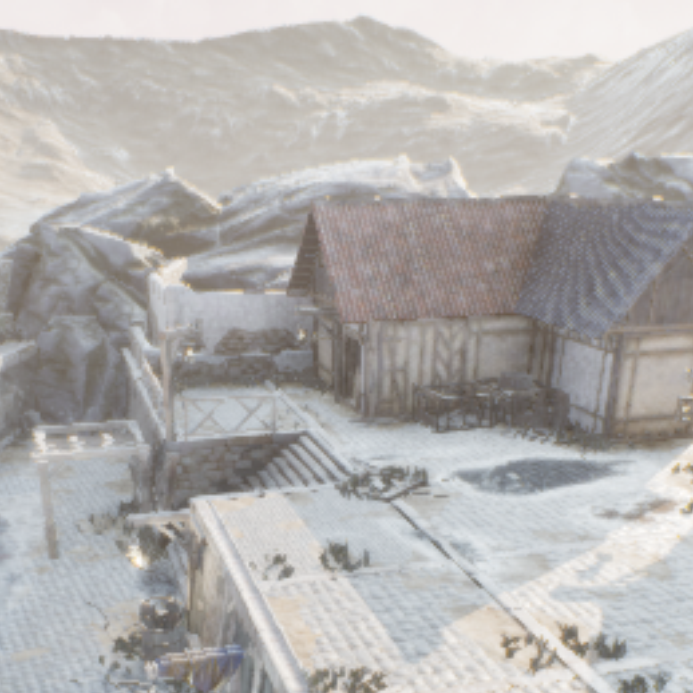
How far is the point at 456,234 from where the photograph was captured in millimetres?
27876

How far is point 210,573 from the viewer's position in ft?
58.9

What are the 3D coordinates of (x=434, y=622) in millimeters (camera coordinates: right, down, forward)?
(1470, 4606, 13800)

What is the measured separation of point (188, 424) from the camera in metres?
25.3

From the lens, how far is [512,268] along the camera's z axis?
27.7 meters

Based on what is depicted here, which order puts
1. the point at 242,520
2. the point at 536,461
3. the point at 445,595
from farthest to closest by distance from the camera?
the point at 536,461
the point at 242,520
the point at 445,595

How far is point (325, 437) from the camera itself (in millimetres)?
23916

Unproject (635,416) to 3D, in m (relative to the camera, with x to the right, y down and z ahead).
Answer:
(7.70, 2.06, 23.91)

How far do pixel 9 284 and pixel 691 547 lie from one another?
34.1 metres

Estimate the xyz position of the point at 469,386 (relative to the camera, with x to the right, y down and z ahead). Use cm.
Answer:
(366, 141, 2680)

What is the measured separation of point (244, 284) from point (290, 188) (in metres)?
10.1

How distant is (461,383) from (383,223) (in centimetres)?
540

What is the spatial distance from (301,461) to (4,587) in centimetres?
873

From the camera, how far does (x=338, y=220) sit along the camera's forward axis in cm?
2704

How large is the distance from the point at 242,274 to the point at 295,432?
1585cm

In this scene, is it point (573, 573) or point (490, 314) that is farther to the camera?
point (490, 314)

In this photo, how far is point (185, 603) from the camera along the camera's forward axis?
2047 centimetres

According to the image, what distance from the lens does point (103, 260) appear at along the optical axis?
38.9m

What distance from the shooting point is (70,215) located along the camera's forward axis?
47.4m

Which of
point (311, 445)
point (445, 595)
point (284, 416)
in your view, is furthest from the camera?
point (284, 416)

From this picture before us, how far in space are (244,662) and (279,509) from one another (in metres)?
4.57

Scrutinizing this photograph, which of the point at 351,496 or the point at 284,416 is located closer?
the point at 351,496

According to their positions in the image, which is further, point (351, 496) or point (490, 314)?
point (490, 314)
